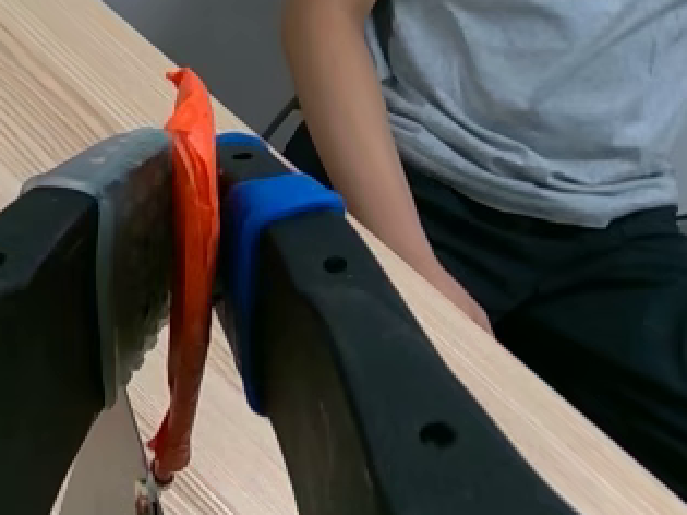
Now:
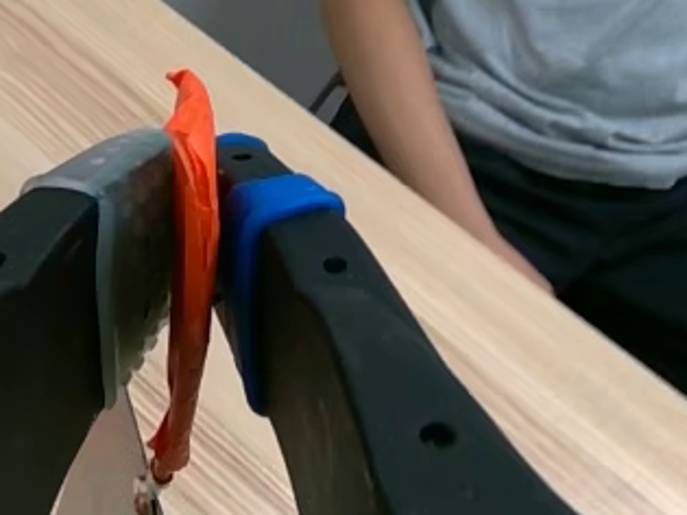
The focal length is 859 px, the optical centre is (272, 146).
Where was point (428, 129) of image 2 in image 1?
[377, 159]
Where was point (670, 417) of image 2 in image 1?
[582, 446]
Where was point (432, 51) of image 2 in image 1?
[387, 83]
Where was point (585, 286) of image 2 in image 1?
[519, 317]
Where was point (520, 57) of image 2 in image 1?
[468, 95]
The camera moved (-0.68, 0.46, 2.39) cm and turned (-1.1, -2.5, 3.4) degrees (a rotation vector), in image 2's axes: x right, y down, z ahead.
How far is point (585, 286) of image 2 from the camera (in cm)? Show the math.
In image 1: (519, 317)
Lens distortion: small
With the camera's turn undone = (519, 317) rotated by (1.1, 2.5, -3.4) degrees = (569, 286)
Shift in x = 569 − 585 = -16 px
Pixels from centre = 569 − 272 = 297 px
Depth = (focal length × move right − pixels from centre × move ahead) / shift = (859 × (-0.68) − 297 × 2.39) / (-16) = (-584.12 − 709.83) / (-16) = -1293.95 / (-16) = 80.9 cm
